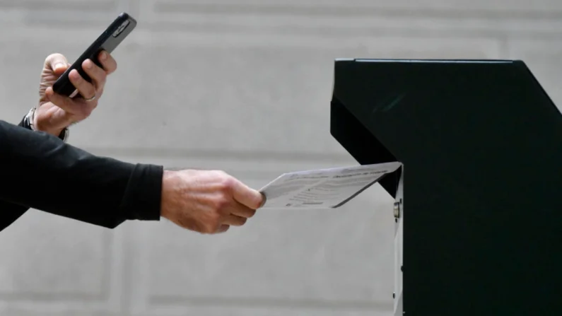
- What is the true length of the smartphone @ (95, 51), not its size in pixels? [meters] Just the number.
= 0.15
- I'm trying to tell which is farther from the camera, the smartphone @ (95, 51) or the black jacket cuff @ (143, 193).
= smartphone
- If you stretched a string from the black jacket cuff @ (143, 193) straight to the smartphone @ (95, 51), how long would it be? [meters] Just the number.
= 0.30
